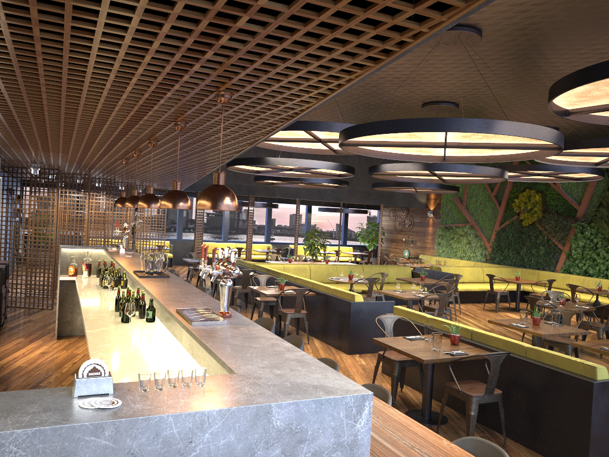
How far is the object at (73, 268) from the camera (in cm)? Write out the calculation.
Opposite edges: (73, 256), (72, 276)
Actual size ≈ 30.2 cm
Size in the image = sqrt((73 - 72)^2 + (276 - 256)^2) = 20 px
Focal length ≈ 530 px
Depth = focal length * actual size / size in the image = 530 * 30.2 / 20 = 800.3 cm
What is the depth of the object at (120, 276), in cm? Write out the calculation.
Opposite edges: (119, 267), (120, 285)
Actual size ≈ 25.7 cm
Size in the image = sqrt((120 - 119)^2 + (285 - 267)^2) = 18 px
Depth = focal length * actual size / size in the image = 530 * 25.7 / 18 = 756.7 cm
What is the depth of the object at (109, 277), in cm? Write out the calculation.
Opposite edges: (110, 268), (109, 288)
Actual size ≈ 26.7 cm
Size in the image = sqrt((110 - 109)^2 + (288 - 268)^2) = 20 px
Depth = focal length * actual size / size in the image = 530 * 26.7 / 20 = 707.5 cm
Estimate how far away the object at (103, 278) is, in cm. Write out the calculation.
Opposite edges: (104, 268), (101, 286)
Actual size ≈ 24.5 cm
Size in the image = sqrt((104 - 101)^2 + (286 - 268)^2) = 18 px
Depth = focal length * actual size / size in the image = 530 * 24.5 / 18 = 721.4 cm
